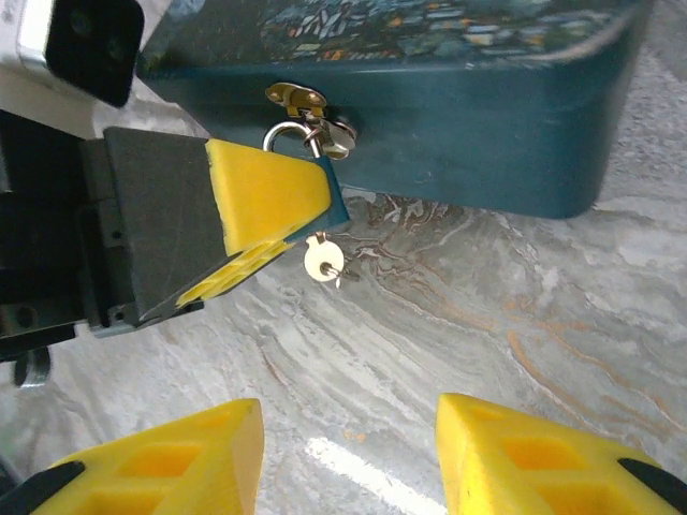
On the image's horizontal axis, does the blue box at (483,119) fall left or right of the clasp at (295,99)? right
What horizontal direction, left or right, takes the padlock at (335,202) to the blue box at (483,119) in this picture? right
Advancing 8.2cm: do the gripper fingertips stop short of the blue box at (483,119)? No.
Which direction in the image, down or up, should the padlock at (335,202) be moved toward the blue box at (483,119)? up
